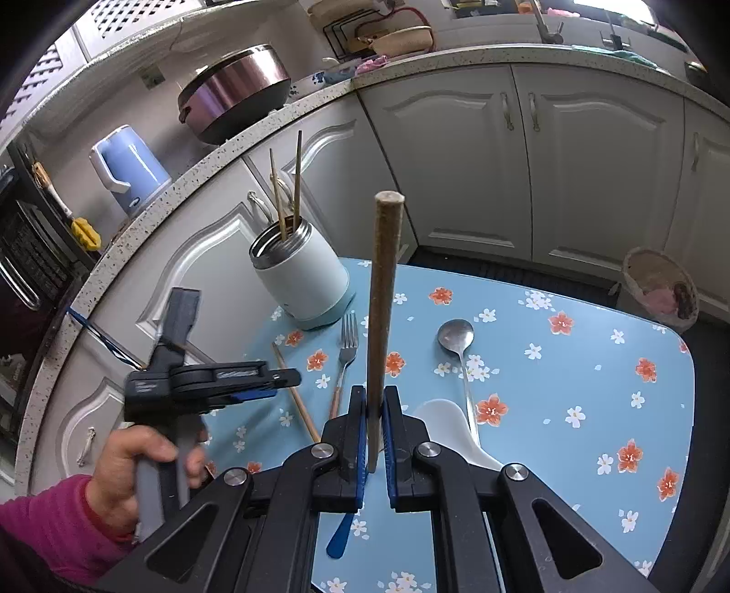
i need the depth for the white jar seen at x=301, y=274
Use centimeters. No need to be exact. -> 32 cm.
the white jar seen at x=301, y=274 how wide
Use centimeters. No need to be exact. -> 10 cm.
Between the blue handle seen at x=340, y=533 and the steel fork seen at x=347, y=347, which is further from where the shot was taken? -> The steel fork.
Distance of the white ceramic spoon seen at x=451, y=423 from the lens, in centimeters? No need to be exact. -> 23 cm.
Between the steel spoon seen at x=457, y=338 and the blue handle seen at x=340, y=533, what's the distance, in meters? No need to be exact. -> 0.23 m.
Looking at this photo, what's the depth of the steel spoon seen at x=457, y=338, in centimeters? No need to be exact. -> 28 cm.
